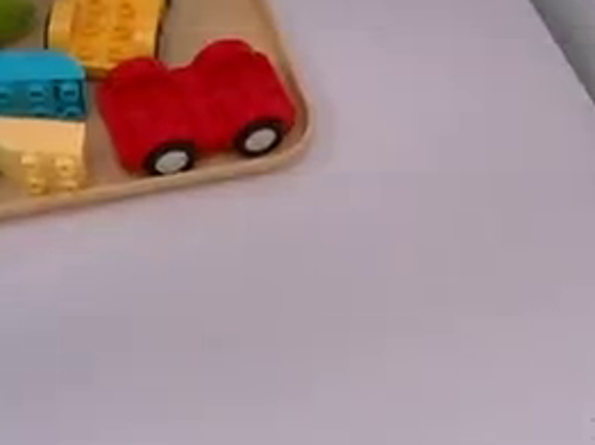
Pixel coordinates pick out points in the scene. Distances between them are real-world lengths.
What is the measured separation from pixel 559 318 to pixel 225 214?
0.18 metres

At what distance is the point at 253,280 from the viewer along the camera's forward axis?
0.44 meters

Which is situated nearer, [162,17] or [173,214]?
[173,214]

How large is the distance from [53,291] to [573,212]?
0.28 meters

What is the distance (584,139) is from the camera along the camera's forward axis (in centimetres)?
52.0

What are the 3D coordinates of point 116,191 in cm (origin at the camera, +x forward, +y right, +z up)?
(44.6, -8.8, 1.5)

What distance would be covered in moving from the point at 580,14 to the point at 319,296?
0.28 meters

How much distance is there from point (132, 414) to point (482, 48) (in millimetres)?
311

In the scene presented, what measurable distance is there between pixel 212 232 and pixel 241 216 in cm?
1.8

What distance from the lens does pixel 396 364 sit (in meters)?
0.42

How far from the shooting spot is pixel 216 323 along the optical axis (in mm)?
424

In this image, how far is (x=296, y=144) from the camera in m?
0.49

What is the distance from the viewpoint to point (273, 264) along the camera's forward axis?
44.6 cm

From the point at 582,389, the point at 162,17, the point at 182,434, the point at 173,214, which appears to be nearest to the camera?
the point at 182,434

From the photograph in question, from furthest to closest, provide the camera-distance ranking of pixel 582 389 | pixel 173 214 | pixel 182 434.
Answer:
1. pixel 173 214
2. pixel 582 389
3. pixel 182 434

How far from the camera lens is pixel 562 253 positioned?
471 mm

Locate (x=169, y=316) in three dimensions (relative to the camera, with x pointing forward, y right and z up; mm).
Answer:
(424, -60, -45)

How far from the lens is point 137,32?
0.49 meters

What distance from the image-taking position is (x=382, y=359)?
1.387ft

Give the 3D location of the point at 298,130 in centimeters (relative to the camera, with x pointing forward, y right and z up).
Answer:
(49.2, 0.1, 5.0)

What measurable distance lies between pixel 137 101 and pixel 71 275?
93 millimetres

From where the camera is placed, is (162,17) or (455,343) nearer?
(455,343)

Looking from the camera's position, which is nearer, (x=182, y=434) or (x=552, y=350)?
(x=182, y=434)
